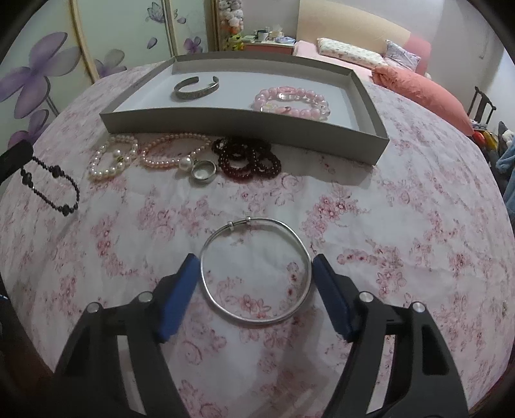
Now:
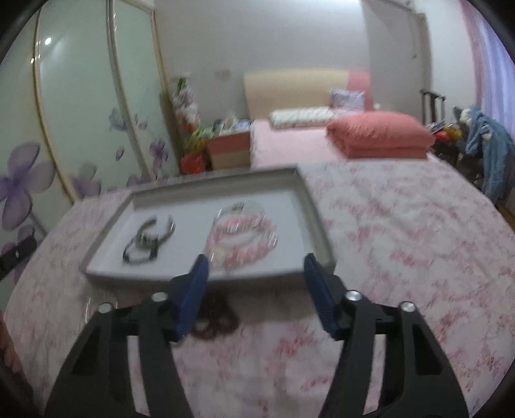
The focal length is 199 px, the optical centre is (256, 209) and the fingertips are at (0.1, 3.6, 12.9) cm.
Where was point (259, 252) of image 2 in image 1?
[311, 117]
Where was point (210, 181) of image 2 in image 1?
[264, 57]
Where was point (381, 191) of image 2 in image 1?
[423, 126]
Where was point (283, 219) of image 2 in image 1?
[334, 103]
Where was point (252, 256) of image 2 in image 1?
[303, 116]
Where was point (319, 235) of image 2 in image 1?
[370, 122]
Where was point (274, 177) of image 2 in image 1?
[329, 71]
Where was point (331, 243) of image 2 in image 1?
[384, 126]
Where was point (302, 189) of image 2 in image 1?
[356, 88]
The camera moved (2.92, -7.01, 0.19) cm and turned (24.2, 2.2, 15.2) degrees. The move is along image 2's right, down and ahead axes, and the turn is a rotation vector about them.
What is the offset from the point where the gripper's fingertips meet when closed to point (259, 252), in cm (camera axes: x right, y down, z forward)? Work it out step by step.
Match in image 1: (311, 117)
Lens distortion: too large to triangulate
Depth ≈ 21.3 cm
Right of the camera = (x - centre x) * depth / focal length = (259 - 256) * 21.3 / 199 = 0.3 cm
Down from the camera = (y - centre y) * depth / focal length = (252 - 209) * 21.3 / 199 = 4.6 cm
Offset = (right, down, depth) - fingertips = (0.3, 4.6, 21.3) - (0.1, 3.6, 12.9) = (0.2, 1.0, 8.4) cm
Would the fingertips close on that exact spot? no
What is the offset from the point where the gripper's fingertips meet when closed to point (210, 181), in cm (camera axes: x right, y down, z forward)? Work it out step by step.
Match in image 1: (264, 57)
Lens distortion: too large to triangulate
Depth ≈ 33.2 cm
Right of the camera ≈ -8.0 cm
Down from the camera ≈ -4.9 cm
Offset = (right, down, depth) - fingertips = (-8.0, -4.9, 33.2) - (0.1, 3.6, 12.9) = (-8.1, -8.5, 20.3) cm
Would the fingertips close on that exact spot? no
